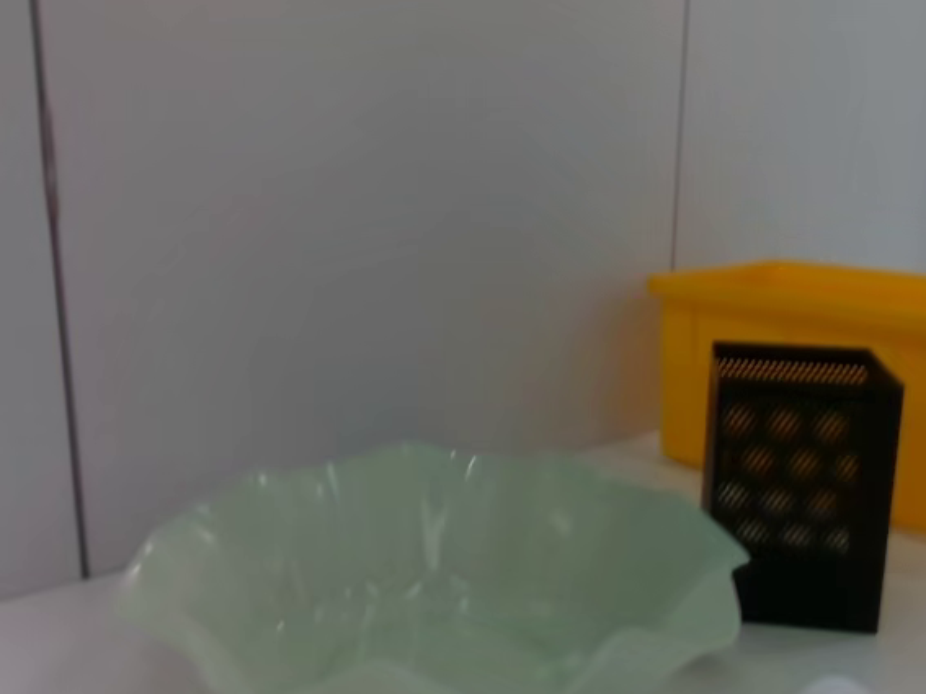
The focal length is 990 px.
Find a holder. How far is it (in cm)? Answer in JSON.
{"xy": [804, 484], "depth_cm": 40.9}
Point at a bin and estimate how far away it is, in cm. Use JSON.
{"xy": [801, 309], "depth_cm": 54.0}
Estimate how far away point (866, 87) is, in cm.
80.8
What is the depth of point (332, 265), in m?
0.507
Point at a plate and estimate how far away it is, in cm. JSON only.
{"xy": [425, 606], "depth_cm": 42.7}
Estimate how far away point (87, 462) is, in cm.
44.5
